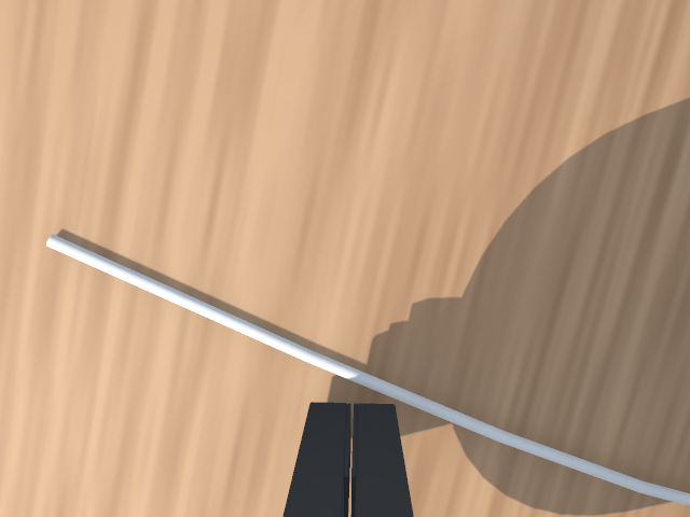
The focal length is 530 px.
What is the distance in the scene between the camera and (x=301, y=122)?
0.385ft

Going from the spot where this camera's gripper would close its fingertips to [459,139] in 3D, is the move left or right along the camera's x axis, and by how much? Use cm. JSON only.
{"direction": "right", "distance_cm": 2.4}

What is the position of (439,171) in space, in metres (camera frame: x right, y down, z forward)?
(0.021, -0.020, 0.120)

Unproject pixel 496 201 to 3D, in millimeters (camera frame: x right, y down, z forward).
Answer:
(35, -13, 122)

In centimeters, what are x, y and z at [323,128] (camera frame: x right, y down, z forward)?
(-0.5, -2.9, 11.8)

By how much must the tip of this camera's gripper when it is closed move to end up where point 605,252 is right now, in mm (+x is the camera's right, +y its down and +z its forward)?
(60, -41, 1)

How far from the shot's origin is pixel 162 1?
112 mm

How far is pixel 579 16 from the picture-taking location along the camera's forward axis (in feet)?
0.381

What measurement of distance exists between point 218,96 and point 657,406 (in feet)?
0.421

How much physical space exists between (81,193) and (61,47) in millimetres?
31

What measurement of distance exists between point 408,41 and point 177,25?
0.050 m

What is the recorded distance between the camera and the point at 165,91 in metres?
0.115

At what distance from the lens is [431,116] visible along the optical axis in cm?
11.8

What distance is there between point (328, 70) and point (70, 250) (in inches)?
2.73

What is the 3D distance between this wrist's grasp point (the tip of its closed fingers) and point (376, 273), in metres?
0.036

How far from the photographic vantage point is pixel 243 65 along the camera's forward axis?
0.115 metres

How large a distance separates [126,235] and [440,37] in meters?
0.083

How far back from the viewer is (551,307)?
0.413 ft

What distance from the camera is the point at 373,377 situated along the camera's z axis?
4.92 inches

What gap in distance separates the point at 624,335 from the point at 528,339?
23 millimetres

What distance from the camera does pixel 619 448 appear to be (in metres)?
0.132
